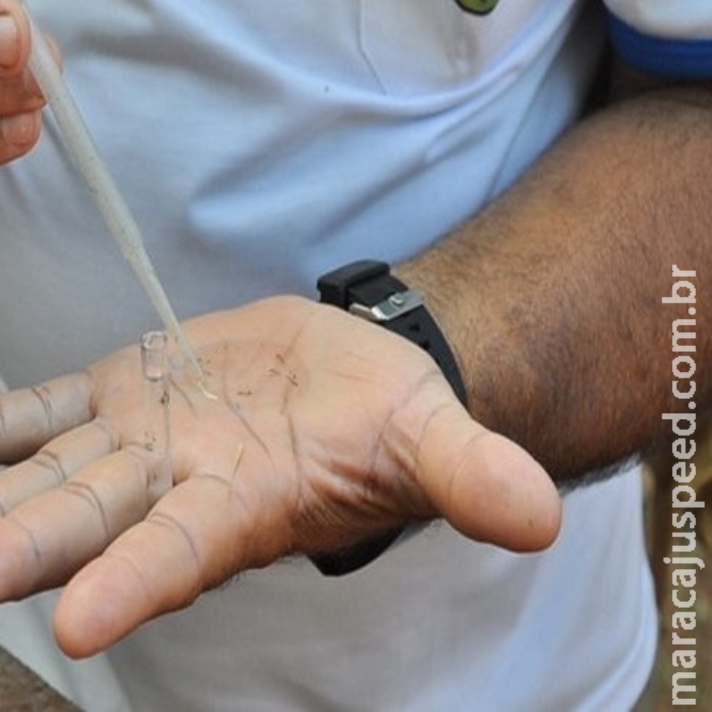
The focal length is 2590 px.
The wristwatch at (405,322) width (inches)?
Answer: 1.6 inches
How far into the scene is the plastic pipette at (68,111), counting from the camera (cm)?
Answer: 63.0 centimetres
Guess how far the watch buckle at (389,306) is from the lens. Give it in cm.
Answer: 66.3 centimetres
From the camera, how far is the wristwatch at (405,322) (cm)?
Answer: 66.2 centimetres
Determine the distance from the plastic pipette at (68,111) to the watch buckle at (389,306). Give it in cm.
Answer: 10.0 centimetres
